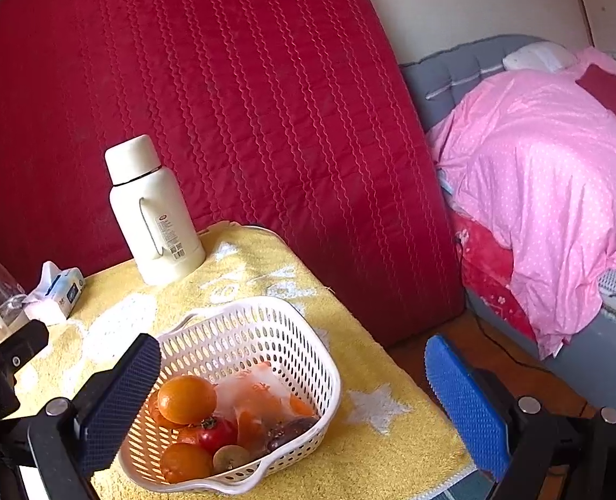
Straight-line distance, the spot at [444, 320] to the spot at [365, 268]? Give it in millimetres.

433

Please report the distance between the lens and the spot at [552, 294]. Give it in millimetres.

755

What's farther from the viewpoint: the spot at [527, 321] or the spot at [224, 361]?

spot at [527, 321]

Give me the range from the camera to the spot at [444, 320]. Give it in millimetres.

1247

What's the camera depth reading for the spot at [451, 326]? Give it in millimetres.

1215

Could you check which is nearer to the camera, the spot at [365, 268] or the spot at [510, 25]?

spot at [365, 268]

